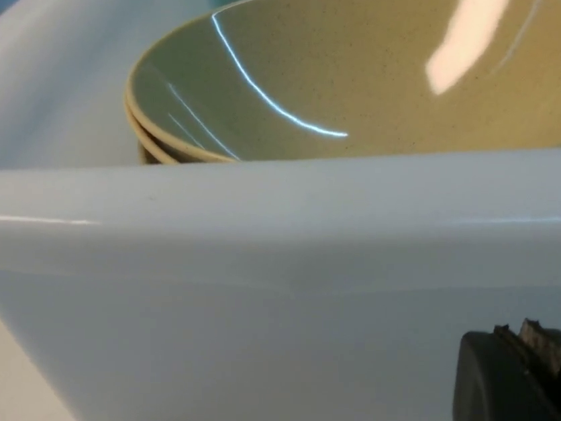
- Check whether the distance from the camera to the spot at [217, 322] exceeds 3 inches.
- Yes
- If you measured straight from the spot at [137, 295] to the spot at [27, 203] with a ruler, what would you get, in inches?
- Roughly 2 inches
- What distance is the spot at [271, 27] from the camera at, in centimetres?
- Roughly 34 centimetres
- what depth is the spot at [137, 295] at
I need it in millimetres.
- Roughly 186 millimetres
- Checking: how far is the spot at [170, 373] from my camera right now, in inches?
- Roughly 9 inches
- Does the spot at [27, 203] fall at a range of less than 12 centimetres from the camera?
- No
